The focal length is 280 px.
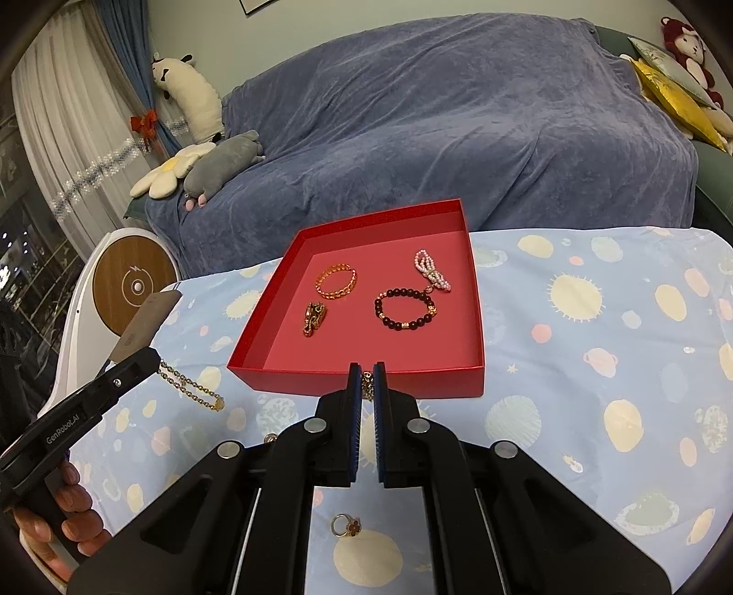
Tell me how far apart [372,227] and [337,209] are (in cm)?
47.3

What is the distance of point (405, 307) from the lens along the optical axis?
30.4cm

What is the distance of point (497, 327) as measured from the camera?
24.9 cm

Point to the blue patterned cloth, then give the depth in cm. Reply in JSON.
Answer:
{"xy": [596, 366], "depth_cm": 18.1}

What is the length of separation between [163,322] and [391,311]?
47.0 centimetres

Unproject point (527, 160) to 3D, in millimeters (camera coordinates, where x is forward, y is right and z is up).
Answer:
(596, 425, 362)

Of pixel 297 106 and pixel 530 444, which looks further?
pixel 297 106

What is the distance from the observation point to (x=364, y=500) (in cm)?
17.7

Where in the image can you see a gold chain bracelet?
[190, 387]

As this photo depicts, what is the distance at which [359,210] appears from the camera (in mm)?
802

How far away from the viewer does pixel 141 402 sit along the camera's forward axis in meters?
0.324

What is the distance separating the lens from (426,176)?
2.291 feet

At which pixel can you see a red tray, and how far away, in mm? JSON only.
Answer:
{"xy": [374, 347], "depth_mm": 281}

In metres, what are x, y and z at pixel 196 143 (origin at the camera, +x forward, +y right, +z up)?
(1.398, -1.121, 1.012)

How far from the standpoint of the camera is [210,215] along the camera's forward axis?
38.14 inches

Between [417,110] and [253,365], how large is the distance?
3.330ft

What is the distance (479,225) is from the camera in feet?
2.343

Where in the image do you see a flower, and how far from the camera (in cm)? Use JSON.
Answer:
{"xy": [345, 527], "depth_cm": 16.3}

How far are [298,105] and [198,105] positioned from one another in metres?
0.810

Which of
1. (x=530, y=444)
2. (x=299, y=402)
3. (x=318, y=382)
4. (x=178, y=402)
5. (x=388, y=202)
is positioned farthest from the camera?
(x=388, y=202)

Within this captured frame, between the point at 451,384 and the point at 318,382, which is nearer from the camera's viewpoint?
the point at 451,384
